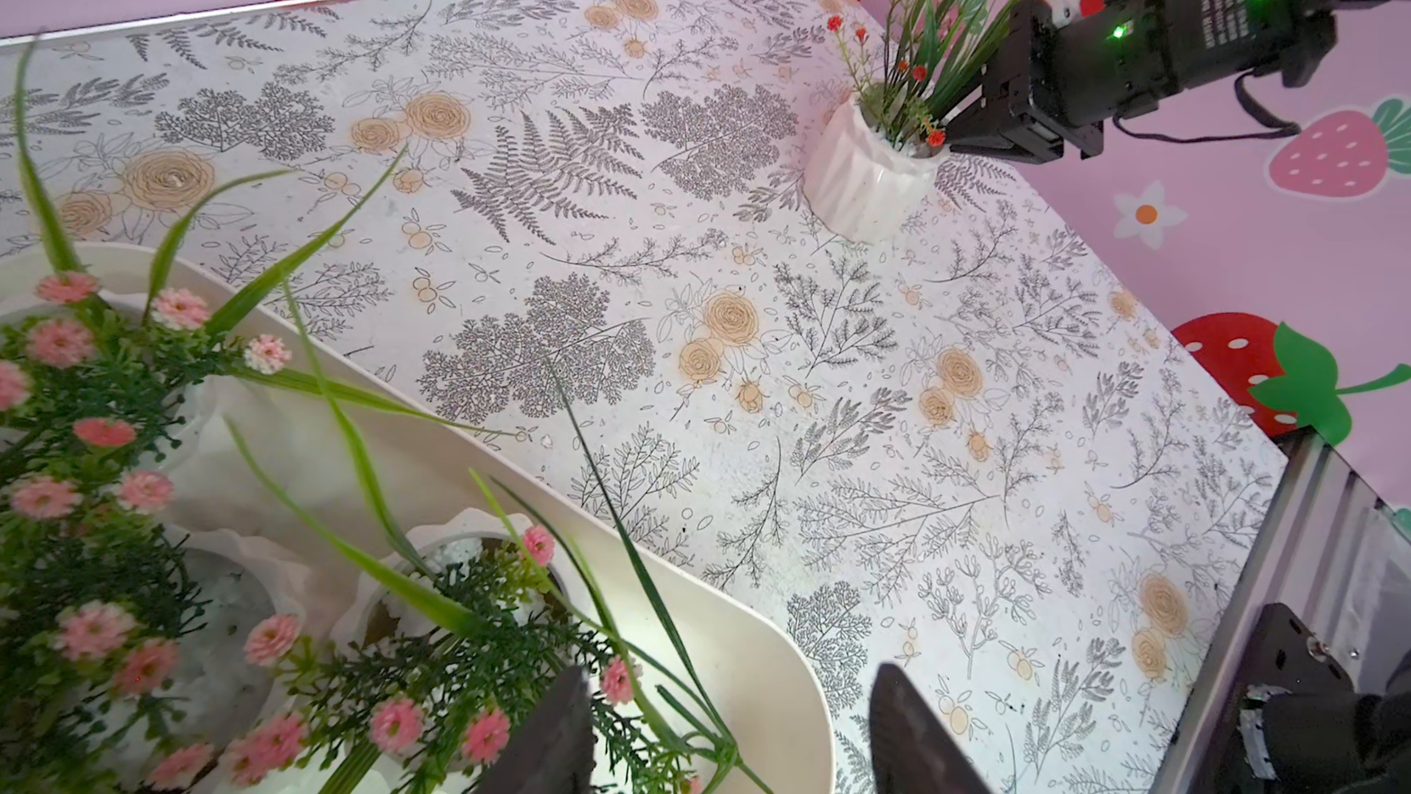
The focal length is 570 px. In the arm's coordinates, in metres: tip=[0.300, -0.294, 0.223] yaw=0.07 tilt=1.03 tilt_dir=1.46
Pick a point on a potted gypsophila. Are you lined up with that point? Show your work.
Potted gypsophila: at (914, 75)
Spot straight below the gripper: (613, 708)
Error right in the image ≈ 0.149 m
Error up in the image ≈ 0.338 m
Image right, in the arm's axes = (cos(yaw), sin(yaw)) = (cos(0.07), sin(0.07)) = (0.998, 0.070)
Image up, in the arm's axes = (-sin(yaw), cos(yaw)) = (-0.070, 0.998)
Move = error right * image right + error up * image up = 0.149 * (0.998, 0.070) + 0.338 * (-0.070, 0.998) = (0.125, 0.348) m
Goal = tip + move = (0.300, -0.294) + (0.125, 0.348) = (0.425, 0.054) m
Length of the move = sqrt(0.125^2 + 0.348^2) = 0.370 m
Lined up (within 0.02 m)? 0.370 >= 0.02, so no
